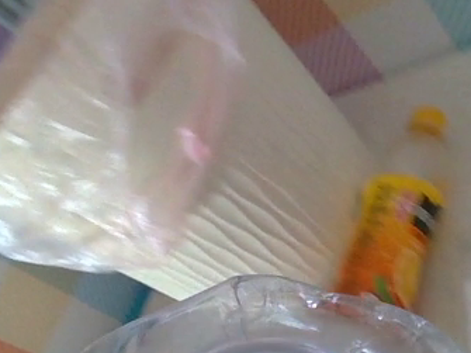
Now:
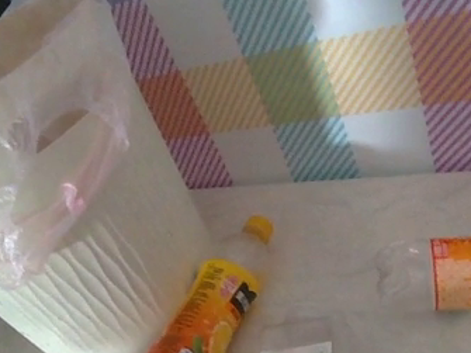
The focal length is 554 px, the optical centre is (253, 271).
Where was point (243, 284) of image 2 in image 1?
[423, 198]
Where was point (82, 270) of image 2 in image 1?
[228, 227]
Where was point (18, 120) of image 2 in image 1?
[105, 69]
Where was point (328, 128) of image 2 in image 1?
out of view
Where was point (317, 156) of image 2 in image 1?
out of view
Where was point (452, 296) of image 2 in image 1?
out of view
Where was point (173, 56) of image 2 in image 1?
out of view
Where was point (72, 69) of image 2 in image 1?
out of view
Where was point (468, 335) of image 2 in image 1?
out of view
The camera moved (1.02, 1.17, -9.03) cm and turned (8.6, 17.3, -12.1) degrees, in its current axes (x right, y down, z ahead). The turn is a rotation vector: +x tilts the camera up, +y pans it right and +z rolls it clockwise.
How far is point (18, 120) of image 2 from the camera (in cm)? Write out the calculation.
Match in image 1: (105, 69)
Lens distortion: small
Corrected for the turn = (105, 69) rotated by (-8.6, -17.3, 12.1) degrees = (-39, 94)
Shift in x = -39 − 18 = -57 px
Pixels from centre = -39 − 253 = -292 px
Depth = (focal length × move right − pixels from centre × move ahead) / shift = (554 × 1.02 − (-292) × (-9.03)) / (-57) = (565.08 − 2636.76) / (-57) = -2071.68 / (-57) = 36.3 cm
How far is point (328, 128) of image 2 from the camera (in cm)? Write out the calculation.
Match in image 1: out of view, so can't triangulate
Depth ≈ 62.0 cm
